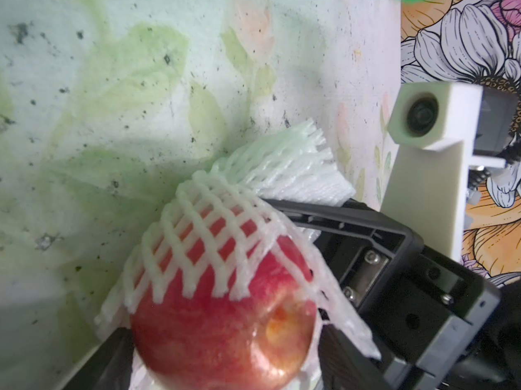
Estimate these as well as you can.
### How far do the arm's fingertips sit from the apple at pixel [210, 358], in metres?
0.020 m

